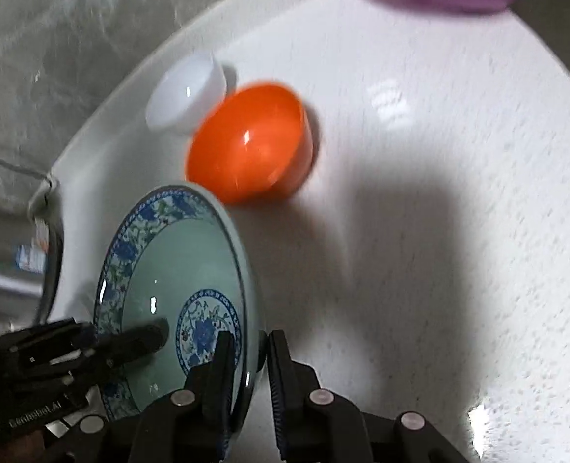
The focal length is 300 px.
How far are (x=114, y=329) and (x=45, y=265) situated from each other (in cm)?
42.8

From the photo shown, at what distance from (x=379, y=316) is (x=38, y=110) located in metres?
0.59

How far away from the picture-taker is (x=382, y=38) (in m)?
0.23

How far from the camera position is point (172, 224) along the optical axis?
5.96 inches

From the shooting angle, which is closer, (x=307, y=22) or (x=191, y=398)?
(x=191, y=398)

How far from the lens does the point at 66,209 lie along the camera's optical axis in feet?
1.68

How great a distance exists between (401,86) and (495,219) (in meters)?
0.12

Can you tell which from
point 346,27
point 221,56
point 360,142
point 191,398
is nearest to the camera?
point 191,398

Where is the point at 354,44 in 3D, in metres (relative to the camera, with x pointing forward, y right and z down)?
(0.240, 0.073, -0.180)

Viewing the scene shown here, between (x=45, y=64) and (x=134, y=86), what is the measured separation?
15.9 centimetres

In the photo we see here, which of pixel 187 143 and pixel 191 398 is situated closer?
pixel 191 398

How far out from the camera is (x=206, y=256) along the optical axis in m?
0.15

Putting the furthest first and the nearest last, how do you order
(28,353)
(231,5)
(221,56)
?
(221,56) → (231,5) → (28,353)

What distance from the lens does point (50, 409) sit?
11.4cm

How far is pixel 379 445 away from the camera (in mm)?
61

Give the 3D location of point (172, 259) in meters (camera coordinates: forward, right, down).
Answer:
(0.158, -0.063, 0.015)

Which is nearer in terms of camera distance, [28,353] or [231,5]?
[28,353]

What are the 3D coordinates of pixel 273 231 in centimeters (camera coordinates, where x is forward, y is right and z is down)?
(22.9, -0.9, 0.0)

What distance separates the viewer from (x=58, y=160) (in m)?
0.49

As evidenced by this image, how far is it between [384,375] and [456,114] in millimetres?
182

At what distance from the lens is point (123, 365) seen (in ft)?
0.51

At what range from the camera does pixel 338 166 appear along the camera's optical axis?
21.6 cm

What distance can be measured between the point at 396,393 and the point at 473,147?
164 mm
